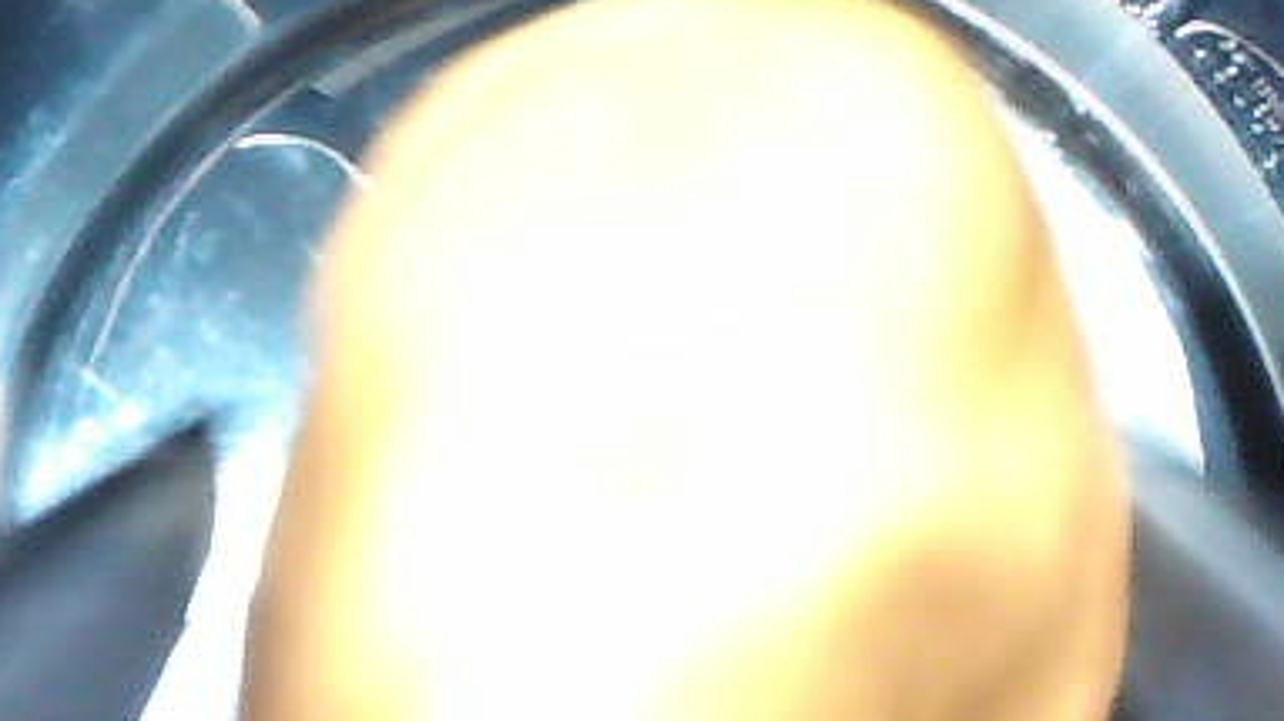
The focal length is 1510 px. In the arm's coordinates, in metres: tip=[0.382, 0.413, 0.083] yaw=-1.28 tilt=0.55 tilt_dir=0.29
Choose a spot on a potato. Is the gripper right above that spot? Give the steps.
Potato: pixel (682, 501)
Spot straight below the gripper: (655, 434)
Offset right in the picture: about 0.002 m
Offset up in the picture: about -0.004 m
Picture right, in the arm's axes = (cos(yaw), sin(yaw)) = (cos(-1.28), sin(-1.28)) = (0.287, -0.958)
Picture up, in the arm's axes = (-sin(yaw), cos(yaw)) = (0.958, 0.287)
Move = offset right * picture right + offset up * picture up = 0.002 * (0.287, -0.958) + (-0.004) * (0.958, 0.287) = (-0.003, -0.003) m
New position = tip + move = (0.382, 0.413) + (-0.003, -0.003) = (0.379, 0.410) m
Distance to move = sqrt((-0.003)^2 + (-0.003)^2) = 0.004 m
Lined up (within 0.02 m)? 0.004 < 0.02, so yes
